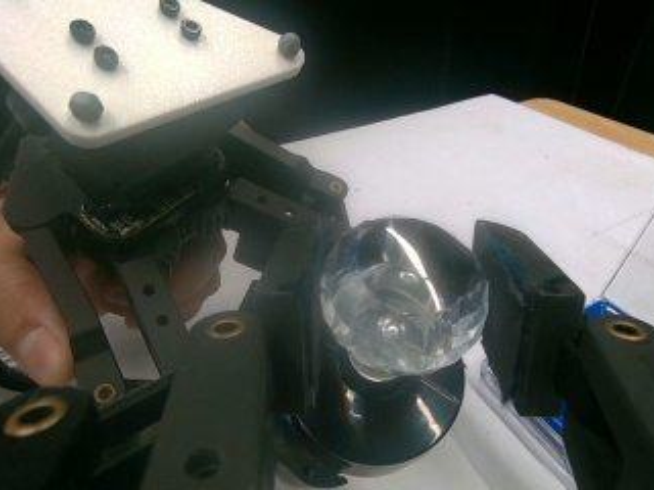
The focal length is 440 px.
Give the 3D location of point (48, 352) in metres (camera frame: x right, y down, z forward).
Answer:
(-0.076, 0.029, 0.126)

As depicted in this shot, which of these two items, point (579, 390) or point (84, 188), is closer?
point (579, 390)

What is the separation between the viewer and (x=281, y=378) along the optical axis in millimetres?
80

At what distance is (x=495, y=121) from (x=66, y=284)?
18.35 inches

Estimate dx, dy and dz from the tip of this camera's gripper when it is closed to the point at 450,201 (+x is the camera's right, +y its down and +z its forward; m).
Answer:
(0.084, -0.045, 0.246)

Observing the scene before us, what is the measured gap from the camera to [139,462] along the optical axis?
64 mm

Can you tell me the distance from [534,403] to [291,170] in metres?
0.12

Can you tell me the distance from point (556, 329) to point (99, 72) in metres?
0.10

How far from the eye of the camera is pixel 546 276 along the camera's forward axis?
78 millimetres

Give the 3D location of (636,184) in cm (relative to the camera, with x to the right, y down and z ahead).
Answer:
(26.4, -5.2, 35.7)

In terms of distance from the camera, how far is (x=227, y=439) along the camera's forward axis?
0.173 feet

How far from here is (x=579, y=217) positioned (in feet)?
1.07

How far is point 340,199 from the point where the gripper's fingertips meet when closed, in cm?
6.5

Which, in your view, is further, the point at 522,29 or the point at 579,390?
the point at 522,29

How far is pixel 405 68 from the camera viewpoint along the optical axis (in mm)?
1223

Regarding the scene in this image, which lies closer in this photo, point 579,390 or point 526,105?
point 579,390

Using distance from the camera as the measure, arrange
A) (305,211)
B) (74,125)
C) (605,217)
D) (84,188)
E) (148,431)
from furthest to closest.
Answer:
(605,217) > (305,211) > (84,188) > (74,125) > (148,431)

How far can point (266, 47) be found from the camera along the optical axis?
0.371ft

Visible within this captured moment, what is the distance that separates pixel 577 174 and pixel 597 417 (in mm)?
375

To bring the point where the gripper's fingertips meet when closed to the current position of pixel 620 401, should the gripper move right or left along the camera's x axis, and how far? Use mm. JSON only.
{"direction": "right", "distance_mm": 21}

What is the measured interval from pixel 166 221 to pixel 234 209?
0.03 m

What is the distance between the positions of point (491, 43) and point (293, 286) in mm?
1433

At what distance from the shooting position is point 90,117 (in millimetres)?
93

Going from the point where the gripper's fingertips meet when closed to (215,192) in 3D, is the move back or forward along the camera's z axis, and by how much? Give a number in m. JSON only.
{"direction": "forward", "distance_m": 0.046}

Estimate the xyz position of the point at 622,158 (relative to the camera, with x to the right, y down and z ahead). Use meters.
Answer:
(0.279, -0.082, 0.396)

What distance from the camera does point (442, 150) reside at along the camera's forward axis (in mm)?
434

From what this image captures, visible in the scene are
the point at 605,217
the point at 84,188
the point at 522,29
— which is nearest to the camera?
the point at 84,188
